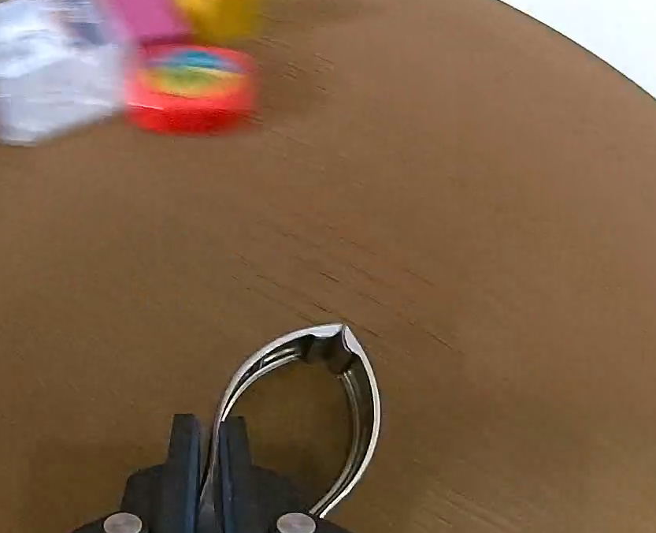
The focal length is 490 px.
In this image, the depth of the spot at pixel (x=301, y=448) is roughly 159 mm.
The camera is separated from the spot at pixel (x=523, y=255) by 230 mm.
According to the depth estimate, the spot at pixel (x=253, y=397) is 161 mm from the camera.
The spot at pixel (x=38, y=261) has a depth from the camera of 174 mm.
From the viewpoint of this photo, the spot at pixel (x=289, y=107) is 237 mm away.
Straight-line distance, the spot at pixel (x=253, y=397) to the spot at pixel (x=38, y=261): 105 mm.
